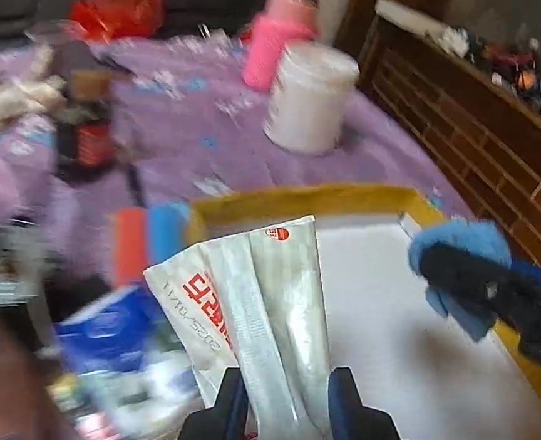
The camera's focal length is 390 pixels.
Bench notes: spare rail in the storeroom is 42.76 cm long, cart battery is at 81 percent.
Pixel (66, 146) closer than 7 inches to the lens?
No.
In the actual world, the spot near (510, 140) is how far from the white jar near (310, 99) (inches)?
About 27.7 inches.
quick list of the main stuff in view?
white wrapper, yellow-rimmed container, white jar, pink object, purple floral cloth, blue crumpled item, assorted clutter
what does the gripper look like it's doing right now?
It seems to be moving a white wrapper with red print into or out of a container.
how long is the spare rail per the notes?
The spare rail is 42.76 cm long.
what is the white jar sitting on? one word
cloth
